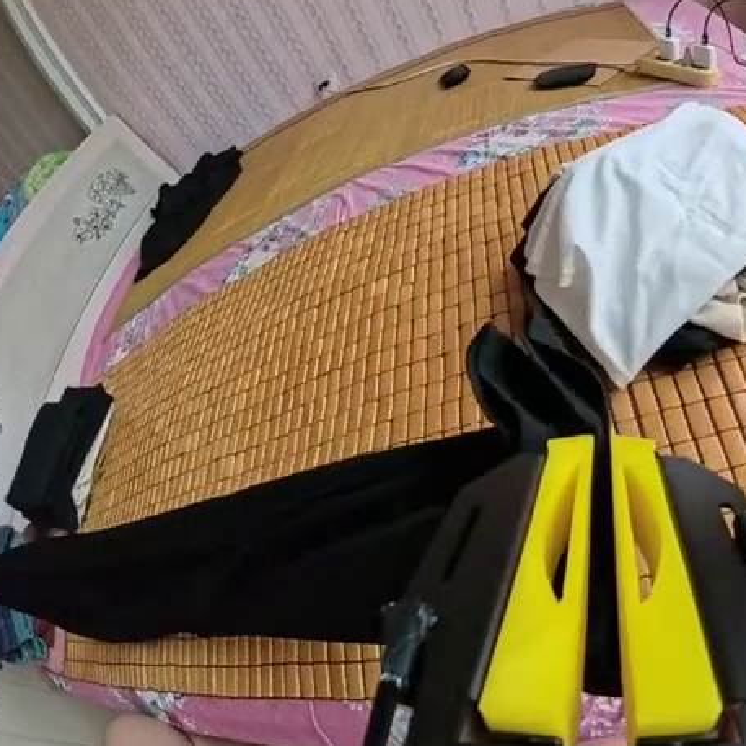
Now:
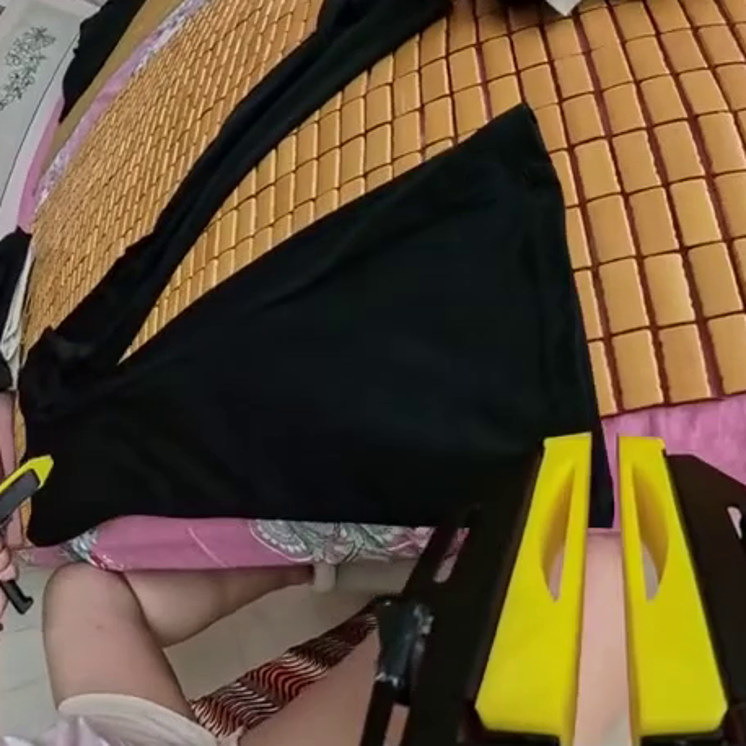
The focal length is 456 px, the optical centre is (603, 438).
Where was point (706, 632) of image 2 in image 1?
on the gripper
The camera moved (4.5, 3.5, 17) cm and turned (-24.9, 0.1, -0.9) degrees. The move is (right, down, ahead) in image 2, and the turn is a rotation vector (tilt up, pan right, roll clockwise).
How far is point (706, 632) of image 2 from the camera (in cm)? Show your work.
Match in image 1: it moves with the camera, so can't triangulate
Depth by eye: about 6.9 cm
